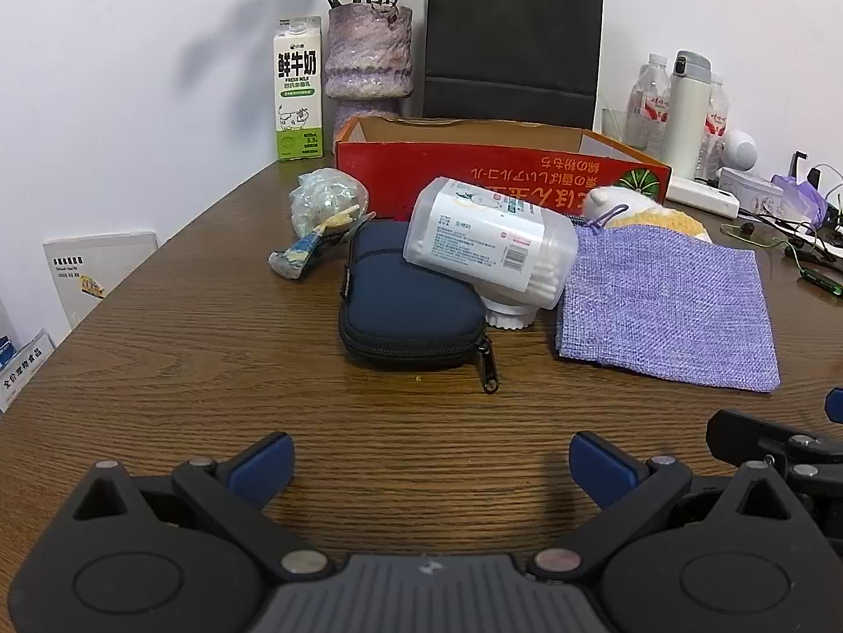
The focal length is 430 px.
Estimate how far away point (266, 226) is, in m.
0.370
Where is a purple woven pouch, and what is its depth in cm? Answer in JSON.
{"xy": [666, 303], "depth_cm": 22.6}
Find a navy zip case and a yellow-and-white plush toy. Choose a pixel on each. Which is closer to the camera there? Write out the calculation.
Navy zip case: at (405, 300), depth ≈ 21.1 cm
Yellow-and-white plush toy: at (640, 213), depth ≈ 27.2 cm
Depths: 21.1 < 27.2
Answer: navy zip case
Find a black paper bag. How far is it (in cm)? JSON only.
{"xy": [512, 38], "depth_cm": 51.4}
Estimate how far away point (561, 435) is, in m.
0.178
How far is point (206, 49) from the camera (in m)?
0.595
